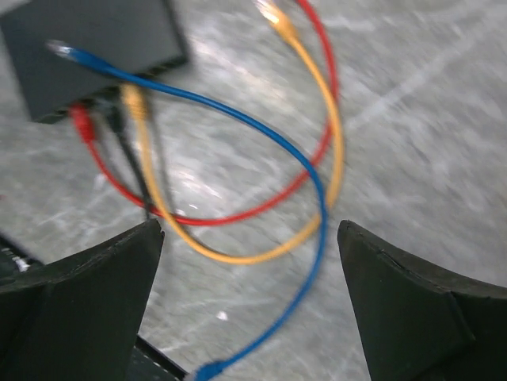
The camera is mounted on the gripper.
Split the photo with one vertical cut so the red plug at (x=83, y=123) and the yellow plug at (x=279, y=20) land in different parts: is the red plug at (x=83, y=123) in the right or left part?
left

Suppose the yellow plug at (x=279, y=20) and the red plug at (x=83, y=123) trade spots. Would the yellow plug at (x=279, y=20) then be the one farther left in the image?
yes

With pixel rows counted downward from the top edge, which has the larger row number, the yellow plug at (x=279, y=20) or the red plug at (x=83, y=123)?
the red plug

